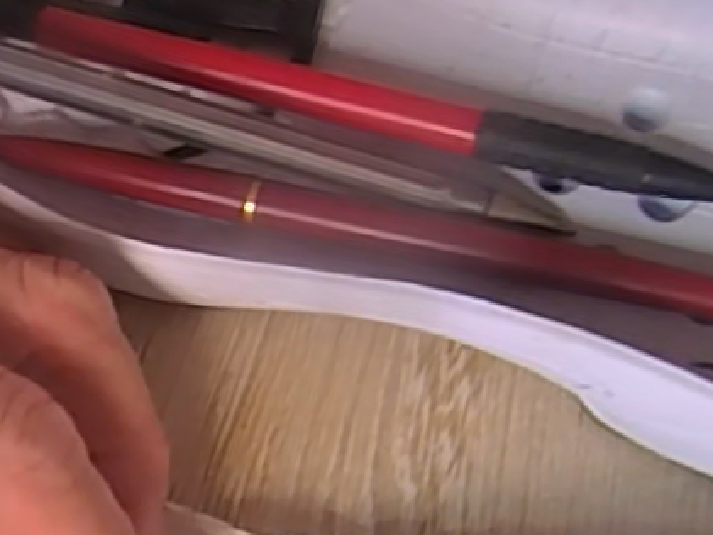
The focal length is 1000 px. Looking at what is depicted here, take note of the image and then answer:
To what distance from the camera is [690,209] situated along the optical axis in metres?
0.18

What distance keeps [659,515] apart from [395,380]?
0.176 feet

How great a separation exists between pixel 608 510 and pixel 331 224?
73 millimetres

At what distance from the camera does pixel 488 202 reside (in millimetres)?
173

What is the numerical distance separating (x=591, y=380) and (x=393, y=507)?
47 millimetres

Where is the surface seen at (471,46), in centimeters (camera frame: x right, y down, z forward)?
(2.2, -4.3, 19.5)

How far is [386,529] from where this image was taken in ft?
0.59

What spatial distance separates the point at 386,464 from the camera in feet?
0.60

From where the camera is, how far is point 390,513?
18.1 centimetres

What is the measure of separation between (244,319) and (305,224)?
28 millimetres

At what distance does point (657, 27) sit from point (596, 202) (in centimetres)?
3.4

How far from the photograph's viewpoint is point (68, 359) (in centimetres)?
15.4

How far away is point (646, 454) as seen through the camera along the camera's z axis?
0.19 meters

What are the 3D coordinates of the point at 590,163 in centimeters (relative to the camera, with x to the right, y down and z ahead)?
(4.0, -1.8, 17.5)

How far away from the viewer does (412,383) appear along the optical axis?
190mm

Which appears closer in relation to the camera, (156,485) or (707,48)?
(156,485)

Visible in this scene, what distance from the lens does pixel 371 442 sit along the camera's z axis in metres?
0.19

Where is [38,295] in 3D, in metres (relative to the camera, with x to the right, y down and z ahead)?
(-0.049, 0.004, 0.152)

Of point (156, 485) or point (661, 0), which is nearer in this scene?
point (156, 485)

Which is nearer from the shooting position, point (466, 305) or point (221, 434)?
point (466, 305)
